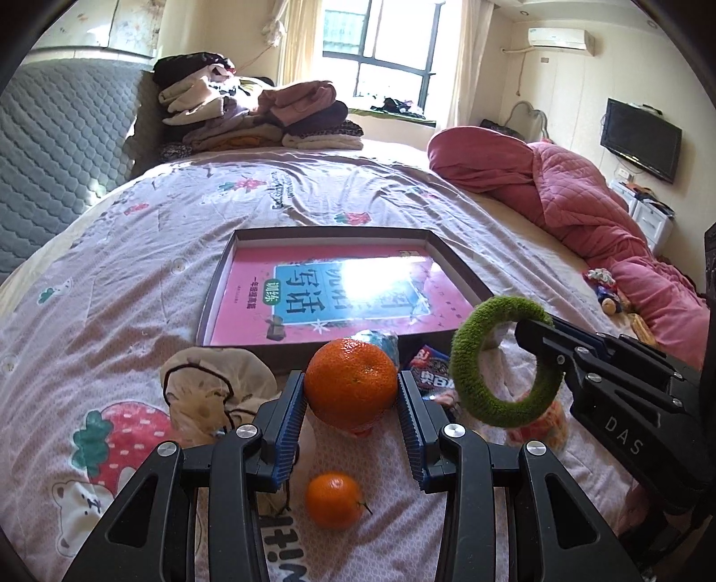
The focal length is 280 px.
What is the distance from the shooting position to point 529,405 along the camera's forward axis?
12.1 cm

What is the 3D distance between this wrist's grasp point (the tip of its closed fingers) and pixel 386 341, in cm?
7.1

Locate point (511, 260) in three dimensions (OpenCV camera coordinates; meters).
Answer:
(0.288, -0.085, 0.440)

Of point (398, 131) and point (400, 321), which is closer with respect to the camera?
point (400, 321)

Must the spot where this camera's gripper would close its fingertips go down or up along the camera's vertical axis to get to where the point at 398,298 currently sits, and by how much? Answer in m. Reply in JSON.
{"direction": "up", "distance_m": 0.044}

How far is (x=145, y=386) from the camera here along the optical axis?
185 millimetres

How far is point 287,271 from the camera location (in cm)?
34.1

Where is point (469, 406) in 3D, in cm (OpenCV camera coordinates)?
(6.1, 5.2, 13.0)

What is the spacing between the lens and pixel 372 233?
41.2 centimetres

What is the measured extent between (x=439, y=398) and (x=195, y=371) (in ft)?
0.540

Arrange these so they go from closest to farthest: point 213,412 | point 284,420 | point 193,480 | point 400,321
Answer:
point 193,480 < point 284,420 < point 213,412 < point 400,321

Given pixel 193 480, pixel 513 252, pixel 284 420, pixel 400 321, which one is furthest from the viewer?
pixel 513 252

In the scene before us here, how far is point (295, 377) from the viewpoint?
0.107 meters

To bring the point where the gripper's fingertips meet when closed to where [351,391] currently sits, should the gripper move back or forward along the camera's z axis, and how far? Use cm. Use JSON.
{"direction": "back", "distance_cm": 3.2}

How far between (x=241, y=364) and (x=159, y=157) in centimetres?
132.6

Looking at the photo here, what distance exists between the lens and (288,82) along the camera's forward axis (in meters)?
1.849

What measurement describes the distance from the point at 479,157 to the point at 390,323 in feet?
2.656

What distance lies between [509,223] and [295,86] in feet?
3.532

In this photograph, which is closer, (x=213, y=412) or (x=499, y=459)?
(x=499, y=459)

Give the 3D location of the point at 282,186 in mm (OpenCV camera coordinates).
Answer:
(-166, -279, 583)

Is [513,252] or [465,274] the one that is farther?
[513,252]

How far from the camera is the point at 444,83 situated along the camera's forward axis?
2233mm

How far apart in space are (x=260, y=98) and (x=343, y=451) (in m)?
1.412

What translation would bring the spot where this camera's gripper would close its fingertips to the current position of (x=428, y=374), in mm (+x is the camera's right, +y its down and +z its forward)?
(57, 17, 73)

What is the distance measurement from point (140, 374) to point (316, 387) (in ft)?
0.671

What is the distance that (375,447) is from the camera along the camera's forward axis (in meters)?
0.180

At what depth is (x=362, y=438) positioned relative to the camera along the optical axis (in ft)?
0.596
